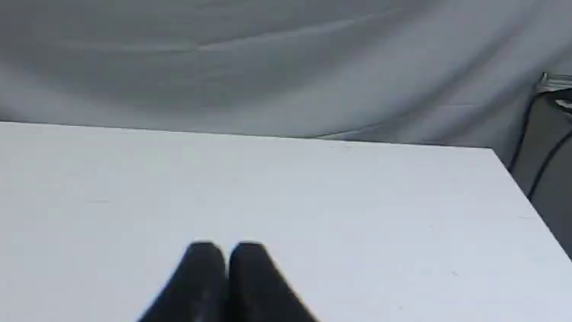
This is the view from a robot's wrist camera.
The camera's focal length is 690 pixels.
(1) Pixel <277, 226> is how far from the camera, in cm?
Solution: about 55.8 cm
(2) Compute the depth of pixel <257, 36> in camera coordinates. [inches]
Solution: about 48.1 in
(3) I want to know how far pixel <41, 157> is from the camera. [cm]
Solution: about 63.0 cm
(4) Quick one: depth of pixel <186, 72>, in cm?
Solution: about 123.7 cm
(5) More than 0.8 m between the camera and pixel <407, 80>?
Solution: yes
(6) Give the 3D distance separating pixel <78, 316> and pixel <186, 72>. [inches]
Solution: about 33.0 in
